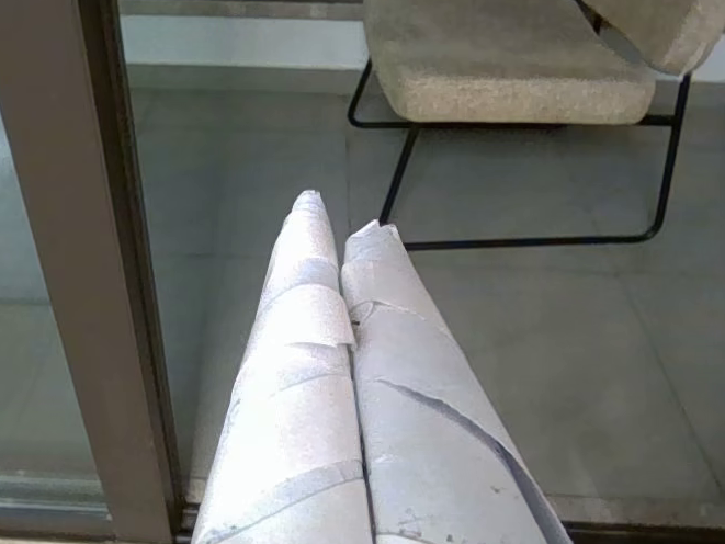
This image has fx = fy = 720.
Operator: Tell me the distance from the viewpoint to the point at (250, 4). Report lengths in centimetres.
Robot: 210.3 centimetres
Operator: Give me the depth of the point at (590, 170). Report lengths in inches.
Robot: 76.2 inches
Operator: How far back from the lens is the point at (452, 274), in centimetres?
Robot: 160.1 centimetres
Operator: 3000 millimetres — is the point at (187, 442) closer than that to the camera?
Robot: yep
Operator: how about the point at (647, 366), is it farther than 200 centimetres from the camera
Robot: nope
